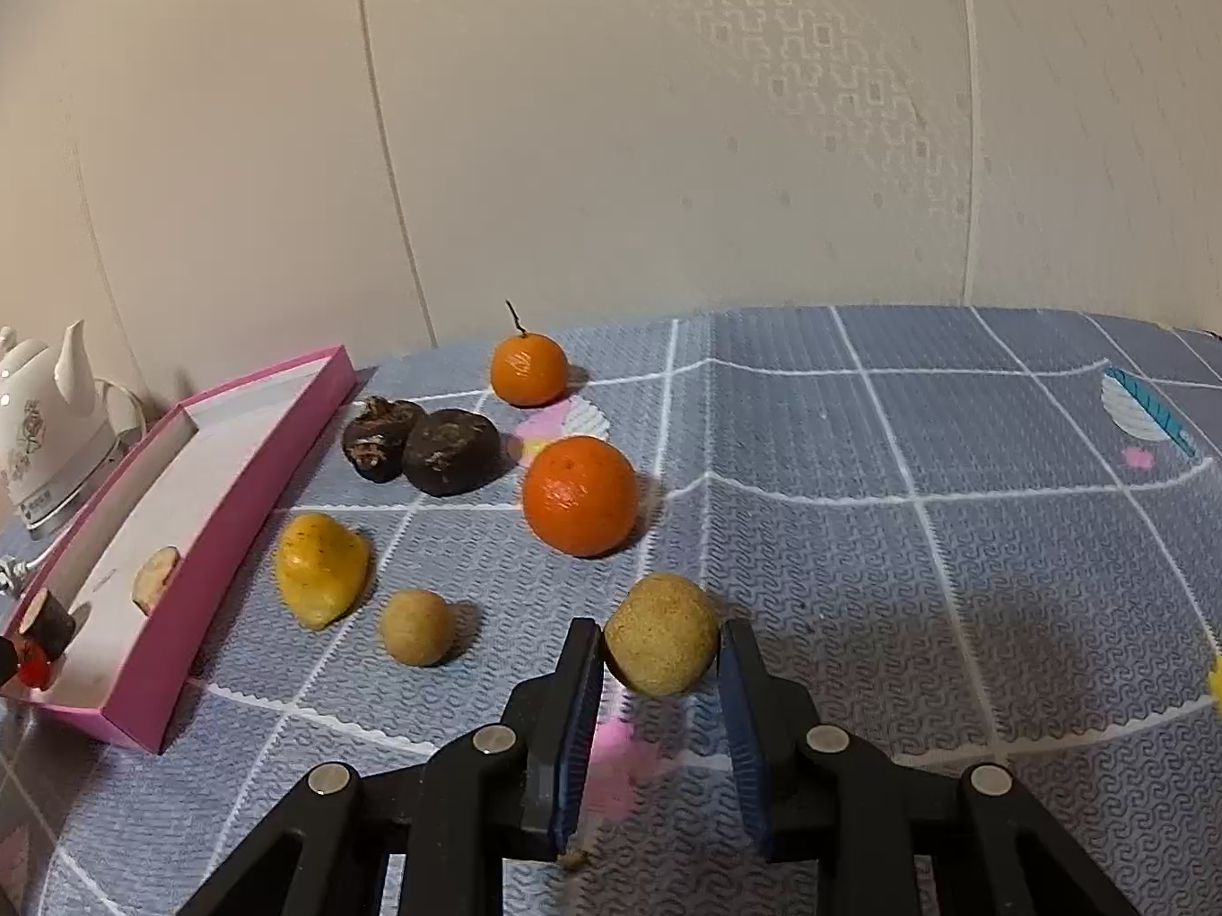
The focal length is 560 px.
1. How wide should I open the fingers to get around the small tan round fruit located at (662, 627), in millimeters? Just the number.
22
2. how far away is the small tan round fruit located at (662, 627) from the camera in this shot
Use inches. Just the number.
4
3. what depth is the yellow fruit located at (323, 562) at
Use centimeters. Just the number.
17
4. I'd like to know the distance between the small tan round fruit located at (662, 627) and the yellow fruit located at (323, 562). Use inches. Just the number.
5
